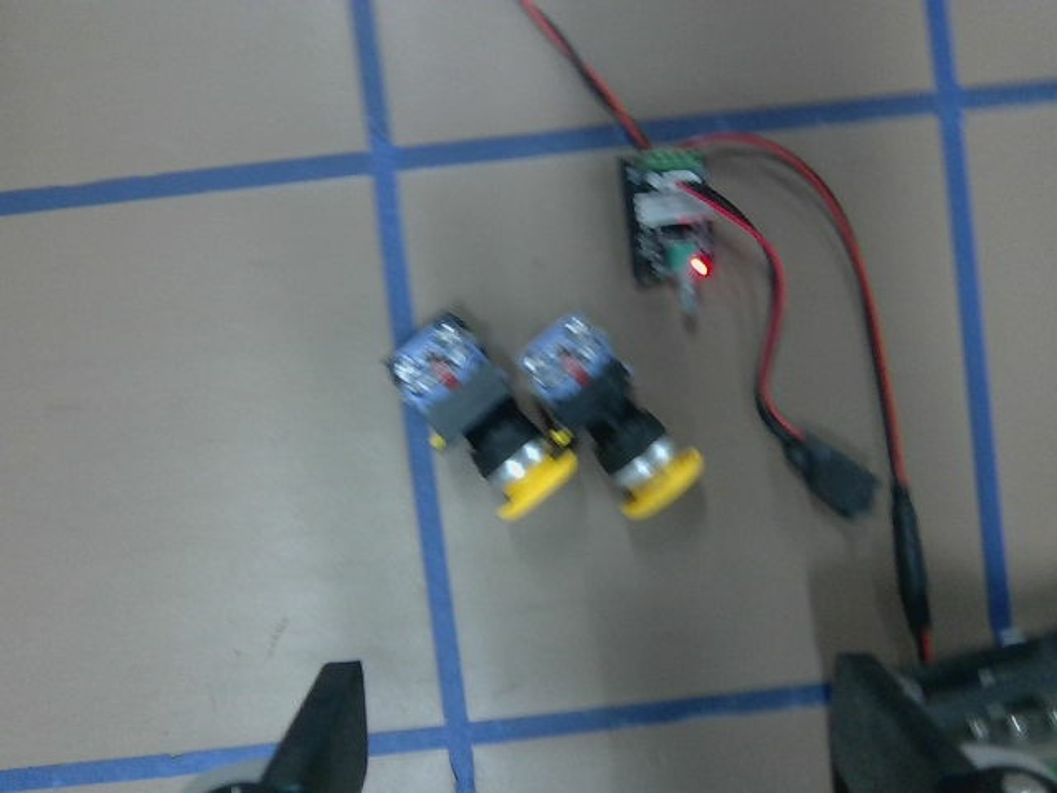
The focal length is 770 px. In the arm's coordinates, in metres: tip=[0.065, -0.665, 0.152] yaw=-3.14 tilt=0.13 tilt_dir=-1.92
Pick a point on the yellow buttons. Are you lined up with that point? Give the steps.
Yellow buttons: pixel (497, 433)
Spot straight below the gripper: (548, 539)
Offset right in the image: about -0.020 m
Offset up in the image: about 0.046 m
Image right, in the arm's axes = (cos(yaw), sin(yaw)) = (cos(-3.14), sin(-3.14)) = (-1.000, -0.002)
Image up, in the arm's axes = (-sin(yaw), cos(yaw)) = (0.002, -1.000)
Move = offset right * image right + offset up * image up = -0.020 * (-1.000, -0.002) + 0.046 * (0.002, -1.000) = (0.020, -0.046) m
Goal = tip + move = (0.065, -0.665) + (0.020, -0.046) = (0.085, -0.711) m
Distance to move = sqrt(0.020^2 + (-0.046)^2) = 0.050 m
Lined up (within 0.02 m)? 0.050 >= 0.02, so no
